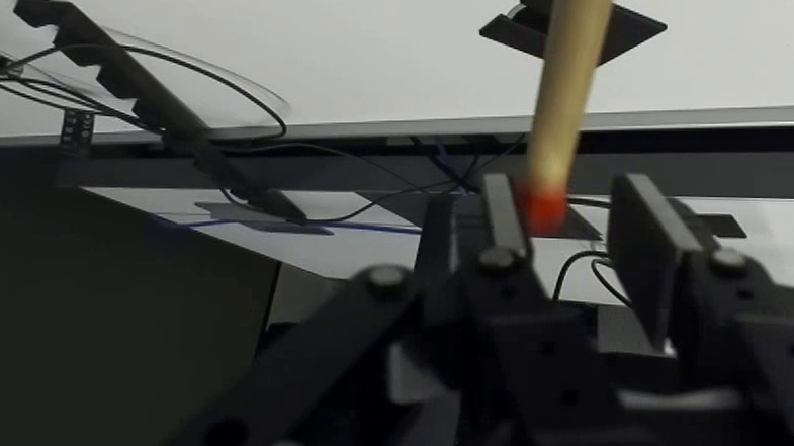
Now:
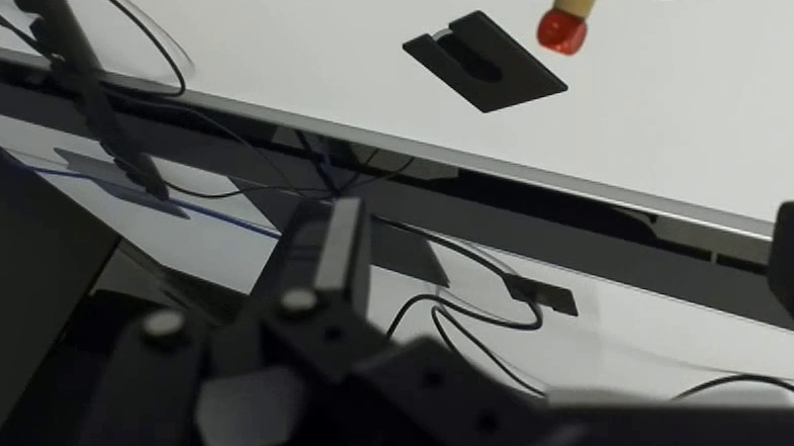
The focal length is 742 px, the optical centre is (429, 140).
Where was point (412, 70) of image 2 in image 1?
[497, 52]
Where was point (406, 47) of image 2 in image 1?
[483, 32]
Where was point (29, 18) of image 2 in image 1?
[130, 103]
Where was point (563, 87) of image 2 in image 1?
[662, 27]
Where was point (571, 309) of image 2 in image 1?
[738, 233]
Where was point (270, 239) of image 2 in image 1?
[413, 235]
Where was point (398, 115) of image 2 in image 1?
[498, 97]
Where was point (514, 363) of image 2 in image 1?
hidden
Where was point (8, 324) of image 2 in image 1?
[207, 366]
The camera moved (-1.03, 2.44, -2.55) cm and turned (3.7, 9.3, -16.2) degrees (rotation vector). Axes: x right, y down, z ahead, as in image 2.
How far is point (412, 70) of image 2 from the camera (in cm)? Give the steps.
Same point in image 1: (497, 52)
Lens distortion: small
Without the rotation = (497, 52) rotated by (-3.7, -9.3, 16.2) degrees = (393, 105)
Parallax in y = 105 - 70 = 35 px
Pixels from centre = 105 - 140 = -35 px
Depth = (focal length · move down - pixels from centre · move ahead) / parallax = (742 · 2.44 - (-35) · (-2.55)) / 35 = (1810.48 - 89.25) / 35 = 1721.23 / 35 = 49.2 cm
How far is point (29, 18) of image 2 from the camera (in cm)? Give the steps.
Same point in image 1: (130, 103)
Lens distortion: small
Without the rotation = (130, 103) rotated by (-3.7, -9.3, 16.2) degrees = (0, 43)
Parallax in x = 0 - 29 = -29 px
Pixels from centre = 0 - 429 = -429 px
Depth = (focal length · move right - pixels from centre · move ahead) / parallax = (742 · (-1.03) - (-429) · (-2.55)) / (-29) = (-764.26 - 1093.95) / (-29) = -1858.21 / (-29) = 64.1 cm
